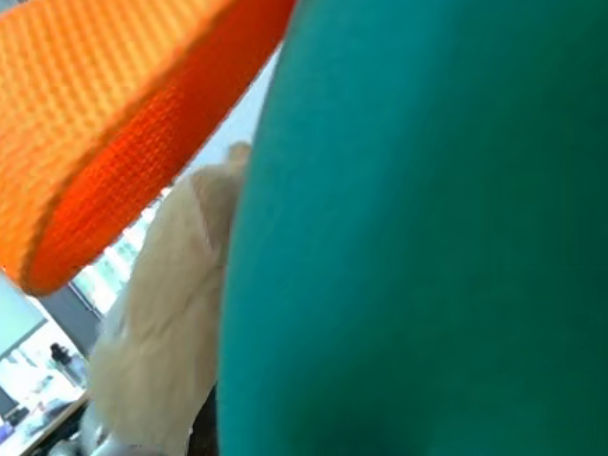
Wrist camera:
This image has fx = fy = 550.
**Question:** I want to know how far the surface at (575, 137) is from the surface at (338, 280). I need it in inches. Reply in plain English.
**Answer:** 0.8 in or so.

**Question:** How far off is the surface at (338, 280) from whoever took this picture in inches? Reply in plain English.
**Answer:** The depth is 1.7 in.

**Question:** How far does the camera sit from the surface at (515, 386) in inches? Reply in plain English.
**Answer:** Depth: 1.6 in.

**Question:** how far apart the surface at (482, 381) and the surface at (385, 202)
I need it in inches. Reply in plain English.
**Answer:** approx 0.6 in

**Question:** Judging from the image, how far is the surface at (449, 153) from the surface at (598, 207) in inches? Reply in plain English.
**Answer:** Best guess: 0.4 in.

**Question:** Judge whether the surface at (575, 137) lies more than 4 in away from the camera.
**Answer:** no

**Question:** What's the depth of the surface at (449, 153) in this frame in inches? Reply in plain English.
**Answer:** 1.6 in or so.

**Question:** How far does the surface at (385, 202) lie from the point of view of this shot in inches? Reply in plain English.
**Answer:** Estimated at 1.6 in.

